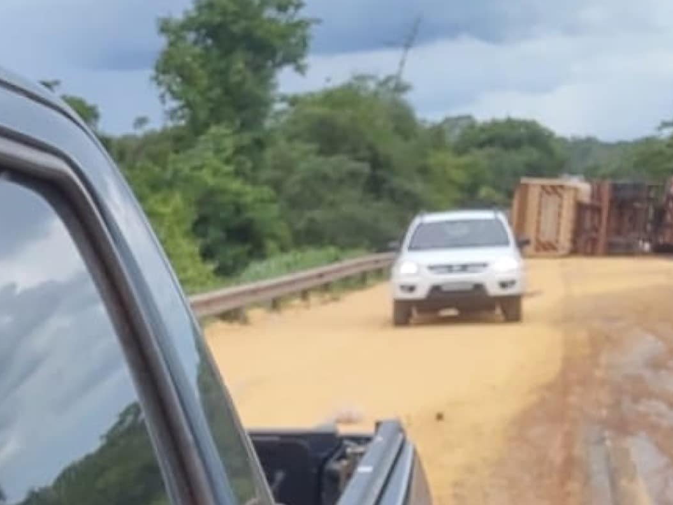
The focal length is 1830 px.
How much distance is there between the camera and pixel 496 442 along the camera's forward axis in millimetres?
12546

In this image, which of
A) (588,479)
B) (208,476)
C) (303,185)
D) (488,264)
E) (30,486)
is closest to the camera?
(30,486)

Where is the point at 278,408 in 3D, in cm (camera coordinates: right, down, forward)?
(-46, 123, 1449)

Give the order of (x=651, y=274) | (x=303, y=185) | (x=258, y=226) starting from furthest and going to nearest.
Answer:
(x=303, y=185)
(x=258, y=226)
(x=651, y=274)

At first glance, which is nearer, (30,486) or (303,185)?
(30,486)

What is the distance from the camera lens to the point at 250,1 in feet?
193

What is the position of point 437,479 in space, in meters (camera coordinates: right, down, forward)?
(0.60, 1.34, 10.81)

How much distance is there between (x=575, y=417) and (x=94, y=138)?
11647mm

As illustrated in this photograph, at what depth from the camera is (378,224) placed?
6436 centimetres

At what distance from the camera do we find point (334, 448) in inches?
170

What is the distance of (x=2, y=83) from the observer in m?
2.13

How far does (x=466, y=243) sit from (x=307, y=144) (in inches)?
1705

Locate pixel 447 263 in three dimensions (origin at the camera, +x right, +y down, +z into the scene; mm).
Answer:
(1466, 148, 24229)

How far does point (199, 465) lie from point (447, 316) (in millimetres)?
23988

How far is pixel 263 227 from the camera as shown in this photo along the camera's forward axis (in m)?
53.8

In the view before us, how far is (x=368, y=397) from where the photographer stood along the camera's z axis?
15.1 metres

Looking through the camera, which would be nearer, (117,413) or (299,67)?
(117,413)

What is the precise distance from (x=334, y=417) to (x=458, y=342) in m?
8.90

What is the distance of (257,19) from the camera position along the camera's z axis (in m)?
58.7

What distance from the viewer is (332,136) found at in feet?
234

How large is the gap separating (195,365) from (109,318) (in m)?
0.28

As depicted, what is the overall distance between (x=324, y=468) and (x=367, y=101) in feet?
235
